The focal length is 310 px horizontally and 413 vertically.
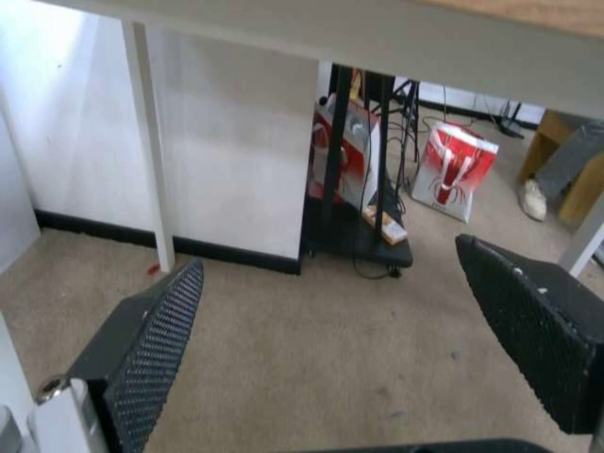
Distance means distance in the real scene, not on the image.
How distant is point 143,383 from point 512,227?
6.101ft

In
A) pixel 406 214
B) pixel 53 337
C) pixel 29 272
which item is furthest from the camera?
pixel 406 214

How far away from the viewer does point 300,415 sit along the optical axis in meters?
0.753

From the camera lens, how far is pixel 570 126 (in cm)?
165.3

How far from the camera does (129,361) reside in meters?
0.076

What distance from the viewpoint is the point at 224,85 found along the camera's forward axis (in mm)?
820

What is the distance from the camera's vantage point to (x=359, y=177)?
1120mm

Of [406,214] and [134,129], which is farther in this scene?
[406,214]

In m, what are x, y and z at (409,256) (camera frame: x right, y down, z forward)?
(0.388, 0.065, 1.132)

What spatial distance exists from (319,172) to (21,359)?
97.7 cm

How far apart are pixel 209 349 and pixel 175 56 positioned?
1.948 ft

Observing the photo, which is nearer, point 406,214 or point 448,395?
point 448,395

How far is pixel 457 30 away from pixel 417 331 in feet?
3.068

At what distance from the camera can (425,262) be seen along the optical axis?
1.248 meters

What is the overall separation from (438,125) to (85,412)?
160.4 cm

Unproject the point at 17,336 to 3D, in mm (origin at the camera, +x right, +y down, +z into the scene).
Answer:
(-742, 199, 777)

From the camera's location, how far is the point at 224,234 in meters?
1.033

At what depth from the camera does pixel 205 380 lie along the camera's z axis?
0.774 m

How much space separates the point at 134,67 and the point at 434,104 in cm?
279.0

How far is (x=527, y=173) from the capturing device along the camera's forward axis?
1.955m

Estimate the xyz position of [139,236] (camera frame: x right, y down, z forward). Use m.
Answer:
(-0.568, 0.008, 1.046)

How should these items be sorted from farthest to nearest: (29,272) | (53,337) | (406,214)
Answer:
1. (406,214)
2. (29,272)
3. (53,337)
